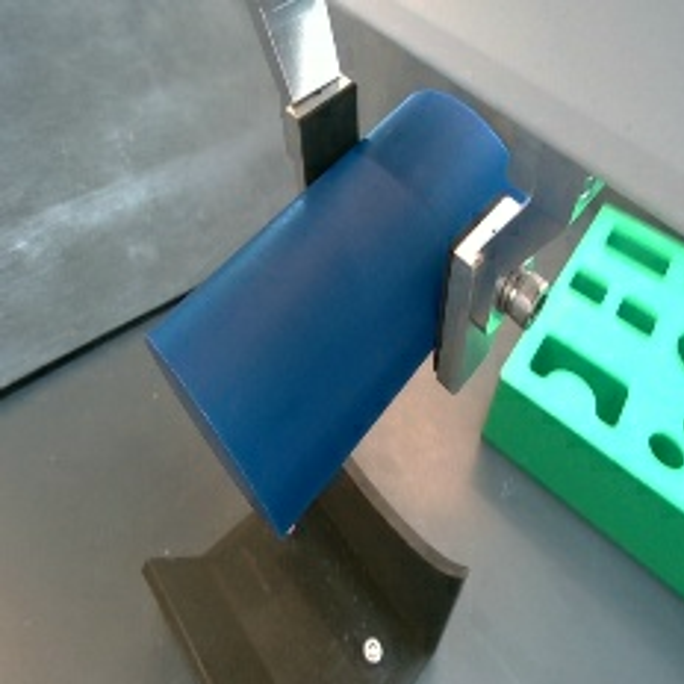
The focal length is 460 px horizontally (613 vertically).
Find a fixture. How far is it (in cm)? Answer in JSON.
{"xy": [296, 635], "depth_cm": 24.9}
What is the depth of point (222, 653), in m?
0.224
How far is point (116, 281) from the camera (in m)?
0.356
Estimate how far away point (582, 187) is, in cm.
9.5
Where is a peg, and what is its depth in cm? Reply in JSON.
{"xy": [325, 311], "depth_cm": 11.6}
